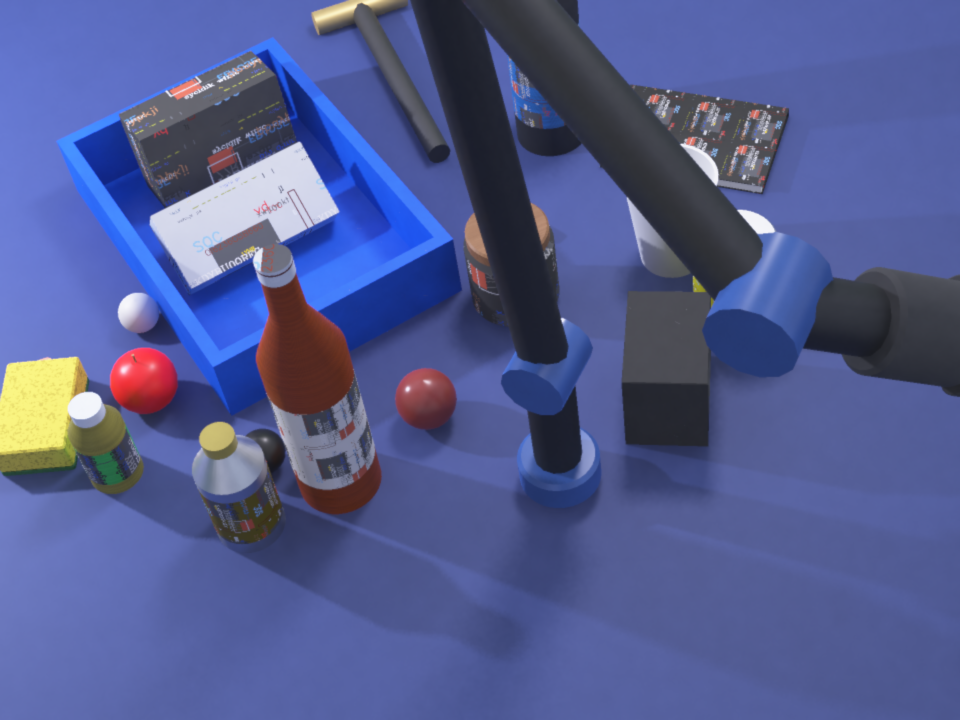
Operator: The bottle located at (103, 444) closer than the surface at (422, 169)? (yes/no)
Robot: yes
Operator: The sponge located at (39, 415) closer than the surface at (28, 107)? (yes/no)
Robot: yes
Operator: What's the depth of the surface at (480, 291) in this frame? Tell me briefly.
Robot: It's roughly 1.55 m from the lens.
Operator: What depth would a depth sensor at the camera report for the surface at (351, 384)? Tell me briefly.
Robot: Maybe 1.37 m.
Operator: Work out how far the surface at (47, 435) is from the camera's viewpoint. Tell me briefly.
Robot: Roughly 1.51 m.
